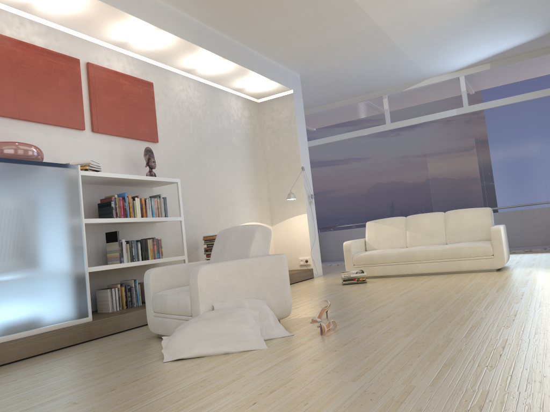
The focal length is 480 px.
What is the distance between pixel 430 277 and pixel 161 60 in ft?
15.0

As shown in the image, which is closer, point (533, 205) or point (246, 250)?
point (246, 250)

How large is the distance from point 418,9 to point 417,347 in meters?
5.20

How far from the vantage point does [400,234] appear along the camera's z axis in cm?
724

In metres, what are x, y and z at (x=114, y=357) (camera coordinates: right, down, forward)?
(-1.14, 1.07, 3.37)

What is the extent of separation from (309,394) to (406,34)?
640 centimetres

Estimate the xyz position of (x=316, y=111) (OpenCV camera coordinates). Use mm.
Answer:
(943, -2135, 10789)

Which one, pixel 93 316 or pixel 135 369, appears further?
pixel 93 316

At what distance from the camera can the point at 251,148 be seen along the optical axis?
26.7 ft

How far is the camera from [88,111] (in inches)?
208

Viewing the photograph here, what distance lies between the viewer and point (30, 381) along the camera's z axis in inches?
115

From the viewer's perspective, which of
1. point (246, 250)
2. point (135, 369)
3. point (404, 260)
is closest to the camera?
point (135, 369)

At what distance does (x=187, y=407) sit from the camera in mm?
2111

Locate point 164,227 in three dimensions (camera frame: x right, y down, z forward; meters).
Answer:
(-1.41, 0.27, 6.07)

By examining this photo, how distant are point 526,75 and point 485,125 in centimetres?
176

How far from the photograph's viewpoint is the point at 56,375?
2988 mm

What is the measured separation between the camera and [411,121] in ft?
31.9

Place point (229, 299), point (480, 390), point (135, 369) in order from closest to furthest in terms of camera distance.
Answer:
point (480, 390), point (135, 369), point (229, 299)

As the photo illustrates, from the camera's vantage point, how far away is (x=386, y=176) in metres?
15.1

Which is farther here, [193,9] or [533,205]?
[533,205]

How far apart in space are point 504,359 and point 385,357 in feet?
1.92

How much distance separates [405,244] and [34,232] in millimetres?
5163

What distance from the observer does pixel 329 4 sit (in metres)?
6.00
